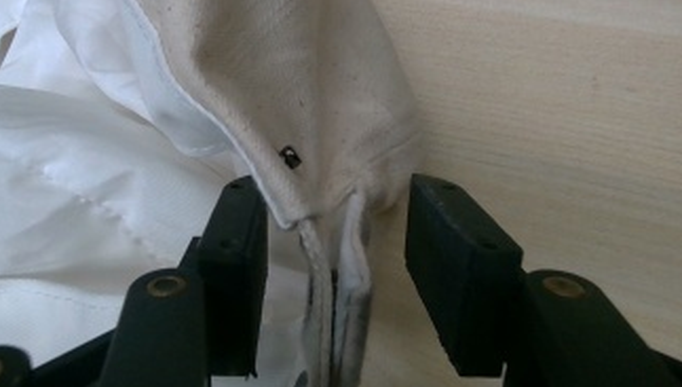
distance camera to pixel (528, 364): 0.067 m
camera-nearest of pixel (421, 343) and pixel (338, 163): pixel (338, 163)
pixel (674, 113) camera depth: 0.143 m
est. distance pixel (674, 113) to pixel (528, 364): 0.115 m
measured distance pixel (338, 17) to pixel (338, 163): 0.057 m
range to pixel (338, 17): 0.132 m
